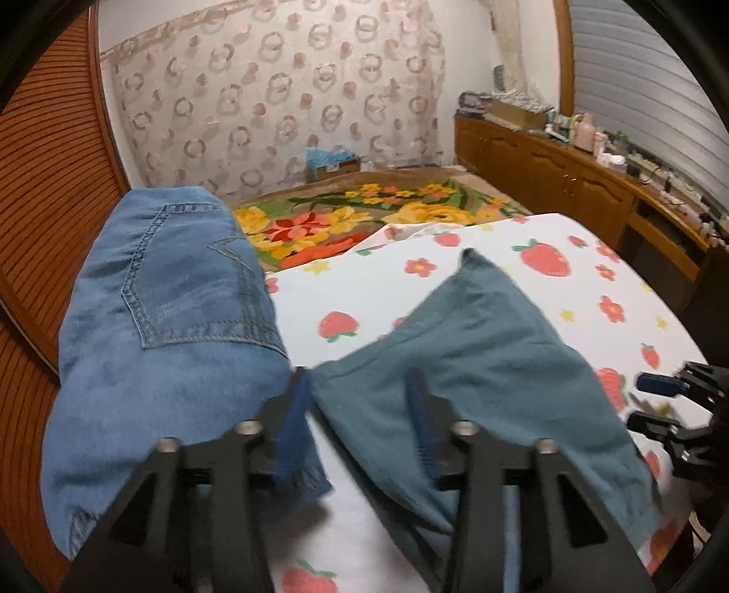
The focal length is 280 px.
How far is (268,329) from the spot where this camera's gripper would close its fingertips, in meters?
0.054

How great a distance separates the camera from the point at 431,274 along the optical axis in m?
0.289

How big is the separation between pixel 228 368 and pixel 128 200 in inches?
7.80

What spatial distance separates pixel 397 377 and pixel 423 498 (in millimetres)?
87

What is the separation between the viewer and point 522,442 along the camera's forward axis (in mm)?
141

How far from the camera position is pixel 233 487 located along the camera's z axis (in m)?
0.050

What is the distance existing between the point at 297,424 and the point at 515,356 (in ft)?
0.536

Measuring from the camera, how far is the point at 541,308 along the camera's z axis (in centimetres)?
24.2

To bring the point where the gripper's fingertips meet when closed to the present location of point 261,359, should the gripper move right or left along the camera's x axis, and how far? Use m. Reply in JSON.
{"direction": "left", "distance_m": 0.045}

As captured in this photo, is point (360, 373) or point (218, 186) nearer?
point (360, 373)

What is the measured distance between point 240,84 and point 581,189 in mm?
1952

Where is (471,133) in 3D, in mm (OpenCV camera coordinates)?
(784, -1204, 1570)

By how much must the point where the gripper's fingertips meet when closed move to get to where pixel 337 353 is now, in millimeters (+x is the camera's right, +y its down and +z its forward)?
(-16, 1, 96)

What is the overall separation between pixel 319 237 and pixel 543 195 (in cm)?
125.8

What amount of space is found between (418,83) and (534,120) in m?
0.793

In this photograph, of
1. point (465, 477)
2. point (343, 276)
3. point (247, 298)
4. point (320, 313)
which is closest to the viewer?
point (465, 477)

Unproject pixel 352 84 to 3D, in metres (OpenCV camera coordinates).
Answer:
(-0.035, -1.415, 1.382)

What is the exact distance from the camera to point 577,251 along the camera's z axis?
0.303 meters

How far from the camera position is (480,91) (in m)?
1.513

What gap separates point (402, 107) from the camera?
1.531 meters

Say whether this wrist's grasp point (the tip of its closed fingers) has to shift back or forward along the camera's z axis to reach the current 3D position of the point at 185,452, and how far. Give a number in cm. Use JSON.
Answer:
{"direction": "back", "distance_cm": 6.9}

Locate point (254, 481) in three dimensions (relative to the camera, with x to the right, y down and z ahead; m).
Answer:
(-0.026, 0.043, 0.059)

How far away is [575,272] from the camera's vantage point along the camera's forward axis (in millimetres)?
275

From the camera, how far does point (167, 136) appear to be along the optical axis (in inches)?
48.56

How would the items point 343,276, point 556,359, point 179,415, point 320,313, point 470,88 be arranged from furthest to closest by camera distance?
point 470,88 → point 343,276 → point 320,313 → point 556,359 → point 179,415

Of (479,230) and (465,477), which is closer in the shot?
(465,477)

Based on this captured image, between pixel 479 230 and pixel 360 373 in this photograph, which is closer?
pixel 360 373
